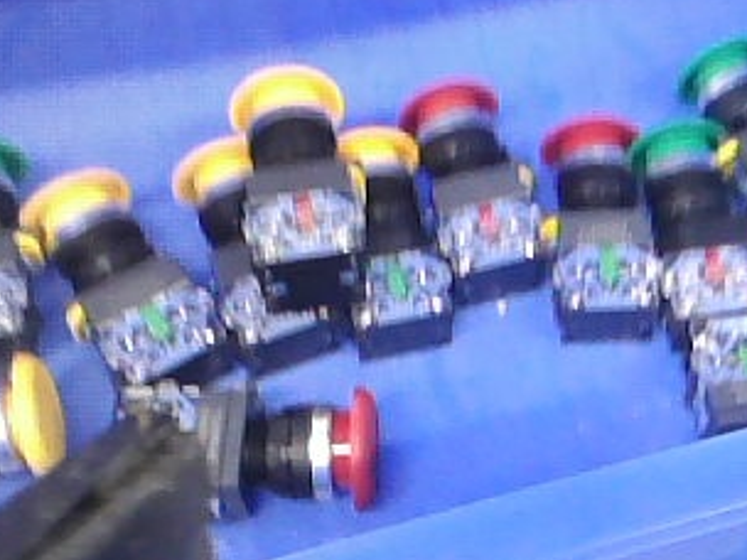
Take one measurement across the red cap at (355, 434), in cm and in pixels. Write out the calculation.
Physical span ≈ 3.5 cm
Edges: (355, 389), (355, 507)
Apparent span = 507 − 389 = 118 px
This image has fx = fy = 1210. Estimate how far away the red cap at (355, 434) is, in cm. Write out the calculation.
Depth = focal length × physical span ÷ apparent span = 1210 × 3.5 ÷ 118 = 35.9 cm
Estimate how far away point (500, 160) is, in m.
0.431
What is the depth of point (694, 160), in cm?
42.7
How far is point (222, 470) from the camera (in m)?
0.354
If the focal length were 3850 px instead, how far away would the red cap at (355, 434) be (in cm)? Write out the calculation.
Depth = focal length × physical span ÷ apparent span = 3850 × 3.5 ÷ 118 = 114.2 cm
